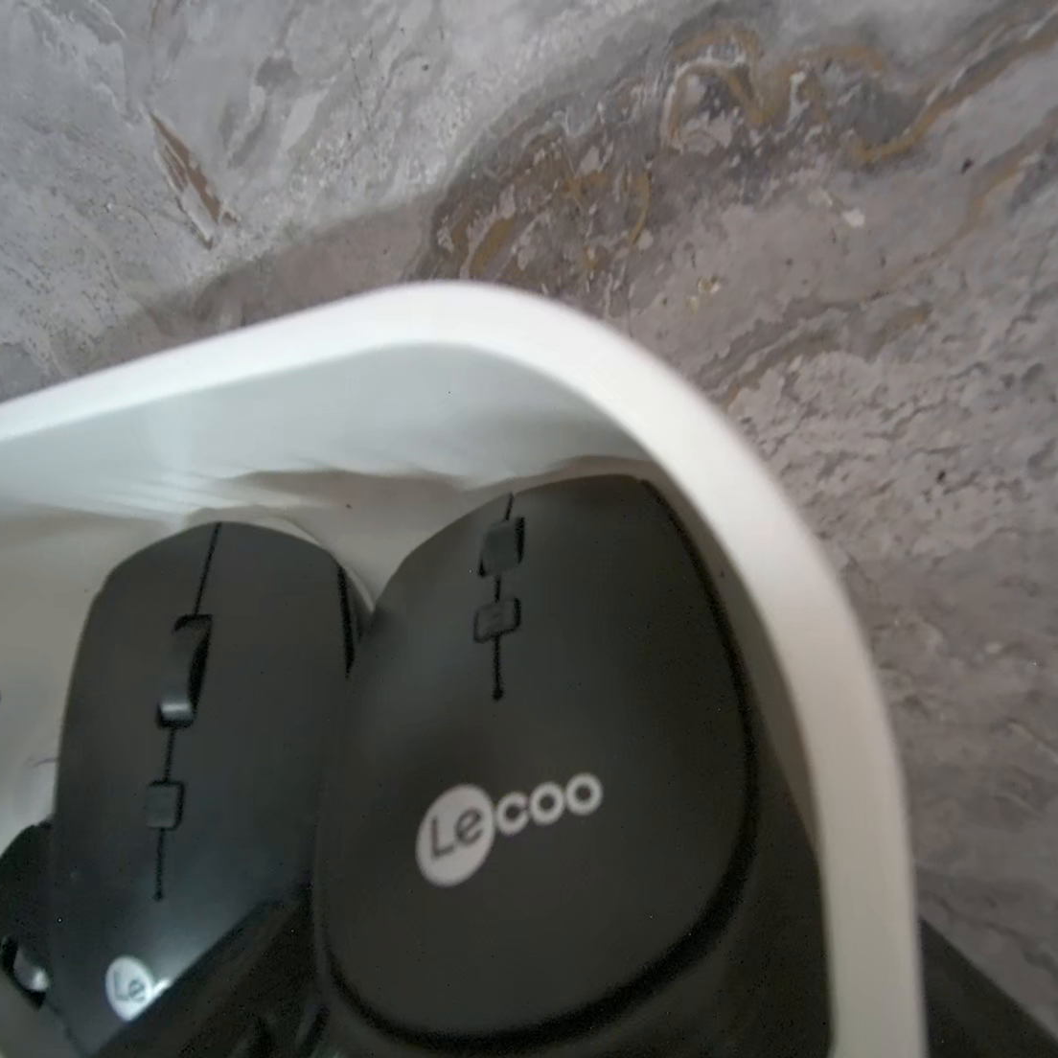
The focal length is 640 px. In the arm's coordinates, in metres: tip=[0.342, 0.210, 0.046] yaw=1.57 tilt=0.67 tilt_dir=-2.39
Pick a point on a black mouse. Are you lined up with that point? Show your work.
Black mouse: at (221, 625)
Going straight down, the gripper lands at: (672, 846)
Offset right in the picture ≈ -0.070 m
Offset up in the picture ≈ 0.040 m
Picture right, in the arm's axes = (cos(yaw), sin(yaw)) = (cos(1.57), sin(1.57)) = (0.001, 1.000)
Picture up, in the arm's axes = (-sin(yaw), cos(yaw)) = (-1.000, 0.001)
Move = offset right × picture right + offset up × picture up = -0.070 × (0.001, 1.000) + 0.040 × (-1.000, 0.001) = (-0.040, -0.070) m
Target = tip + move = (0.342, 0.210) + (-0.040, -0.070) = (0.302, 0.140) m
Length of the move = √((-0.040)² + (-0.070)²) = 0.081 m
Lined up (within 0.02 m)? 0.081 ≥ 0.02, so no
